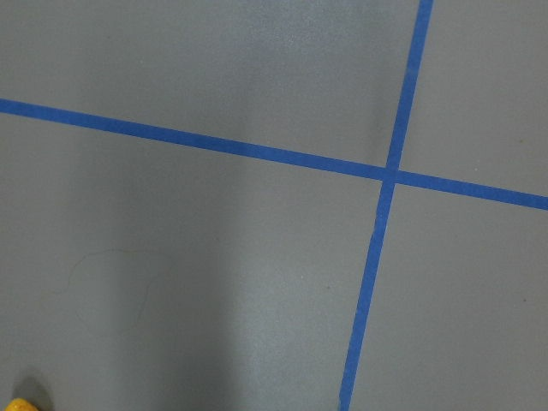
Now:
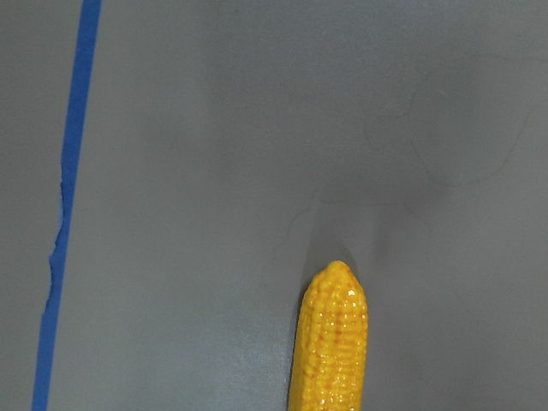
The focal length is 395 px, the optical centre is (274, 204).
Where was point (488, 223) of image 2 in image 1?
[138, 360]
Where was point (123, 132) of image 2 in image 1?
out of view
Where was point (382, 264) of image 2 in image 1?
[68, 393]
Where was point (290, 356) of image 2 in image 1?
out of view
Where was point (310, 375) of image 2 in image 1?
out of view
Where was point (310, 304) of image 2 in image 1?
out of view
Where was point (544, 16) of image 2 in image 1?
[147, 222]
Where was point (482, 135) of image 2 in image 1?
[122, 300]
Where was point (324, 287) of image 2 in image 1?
out of view
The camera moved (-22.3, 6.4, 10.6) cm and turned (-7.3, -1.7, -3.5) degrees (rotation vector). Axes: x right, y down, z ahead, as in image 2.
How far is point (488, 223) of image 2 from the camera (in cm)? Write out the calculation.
Same point in image 1: (138, 360)
Lens distortion: small
Corrected for the turn = (138, 360) rotated by (7.3, 1.7, 3.5) degrees = (149, 295)
Parallax in x = 149 - 488 = -339 px
Pixels from centre = 149 - 274 = -125 px
Depth = (focal length × move right - pixels from centre × move ahead) / parallax = (395 × (-22.3) - (-125) × 10.6) / (-339) = (-8808.5 - (-1325)) / (-339) = -7483.5 / (-339) = 22.1 cm
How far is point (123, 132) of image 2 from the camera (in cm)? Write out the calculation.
Same point in image 1: out of view, so can't triangulate
Estimated depth ≈ 21.8 cm
